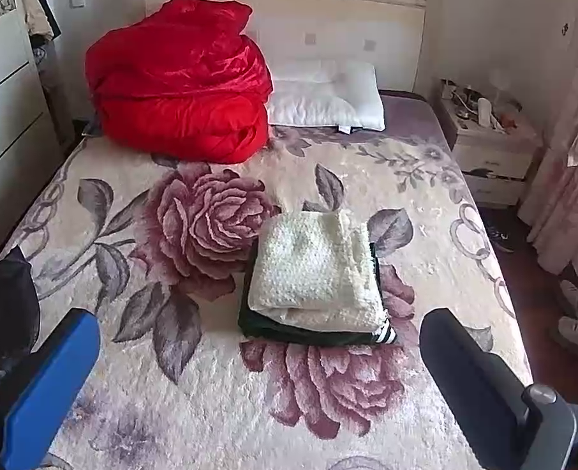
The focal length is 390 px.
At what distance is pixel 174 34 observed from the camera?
115.9 cm

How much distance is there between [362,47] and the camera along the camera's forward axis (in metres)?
1.589

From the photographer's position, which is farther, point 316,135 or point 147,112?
point 316,135

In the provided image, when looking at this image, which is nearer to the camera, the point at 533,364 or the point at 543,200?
the point at 533,364

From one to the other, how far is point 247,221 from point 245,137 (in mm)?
312

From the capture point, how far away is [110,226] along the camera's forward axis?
104.9cm

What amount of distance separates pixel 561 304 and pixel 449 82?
1.184 m

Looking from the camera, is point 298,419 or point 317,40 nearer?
point 298,419

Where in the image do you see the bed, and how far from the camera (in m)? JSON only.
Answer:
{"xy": [229, 453], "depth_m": 0.652}

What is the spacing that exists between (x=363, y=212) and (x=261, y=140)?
43.5 cm

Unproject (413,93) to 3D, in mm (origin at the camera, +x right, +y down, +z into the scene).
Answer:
(624, -675, 1750)

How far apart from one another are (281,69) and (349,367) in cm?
127.7

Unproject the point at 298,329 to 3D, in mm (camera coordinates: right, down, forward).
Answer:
(23, 201, 814)

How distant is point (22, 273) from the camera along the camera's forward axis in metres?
0.801

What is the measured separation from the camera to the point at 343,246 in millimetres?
953

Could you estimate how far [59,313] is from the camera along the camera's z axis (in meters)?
0.830

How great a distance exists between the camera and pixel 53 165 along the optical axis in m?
1.874

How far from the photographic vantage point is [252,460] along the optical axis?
0.644m
